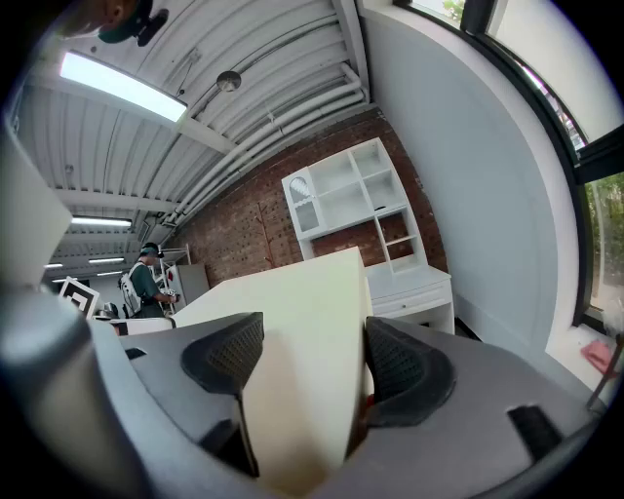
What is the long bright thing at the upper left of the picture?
A ceiling light

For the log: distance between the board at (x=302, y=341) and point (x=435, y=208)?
1.62 m

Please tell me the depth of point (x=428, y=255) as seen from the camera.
1.23 m

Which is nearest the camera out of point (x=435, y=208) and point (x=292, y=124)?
Point (x=435, y=208)

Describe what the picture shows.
A gripper with dark finger pads is around a cream panel in a large room, with a white hutch desk against a brick wall and a person standing in the background.

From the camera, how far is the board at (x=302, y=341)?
0.08 m

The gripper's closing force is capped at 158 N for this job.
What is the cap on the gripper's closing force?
158 N

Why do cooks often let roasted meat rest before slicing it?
Resting helps the meat hold on to its juices when it is cut.

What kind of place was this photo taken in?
It is an indoor room with a brick wall, a white corrugated ceiling and exposed pipes.

